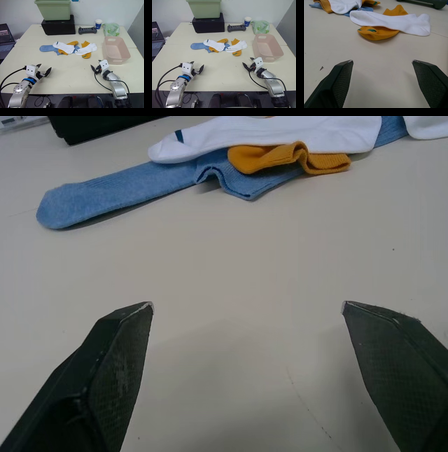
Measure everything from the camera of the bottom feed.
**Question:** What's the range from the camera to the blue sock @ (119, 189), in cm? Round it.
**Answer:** About 25 cm.

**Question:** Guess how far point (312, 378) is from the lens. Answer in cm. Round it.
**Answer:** About 11 cm from the camera.

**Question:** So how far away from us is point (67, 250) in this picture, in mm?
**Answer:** Approximately 205 mm.

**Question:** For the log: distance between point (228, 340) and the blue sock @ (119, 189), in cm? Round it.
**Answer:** ~19 cm

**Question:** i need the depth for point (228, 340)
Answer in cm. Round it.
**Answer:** Roughly 13 cm.

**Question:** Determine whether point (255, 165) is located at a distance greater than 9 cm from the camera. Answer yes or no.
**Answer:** yes

